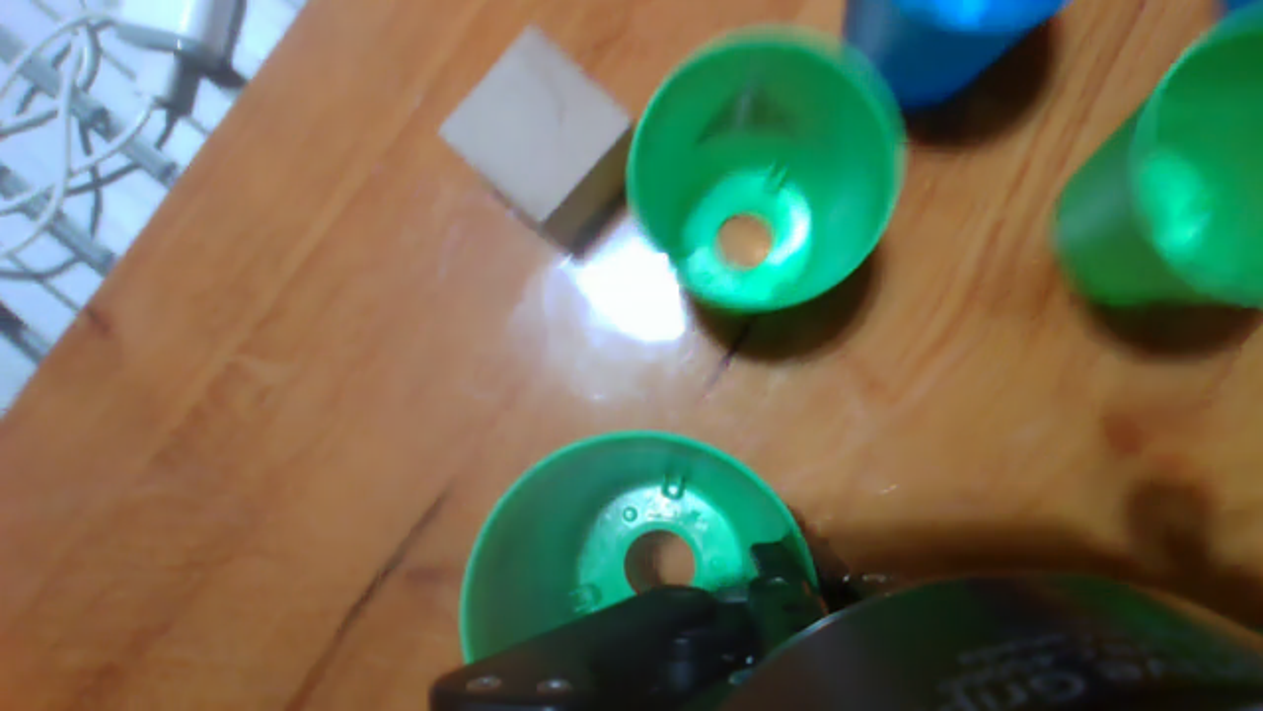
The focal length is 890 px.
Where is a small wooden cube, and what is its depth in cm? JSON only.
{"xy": [537, 127], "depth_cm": 30.0}
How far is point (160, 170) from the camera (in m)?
0.37
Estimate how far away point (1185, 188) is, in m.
0.33
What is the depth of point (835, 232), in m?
0.32
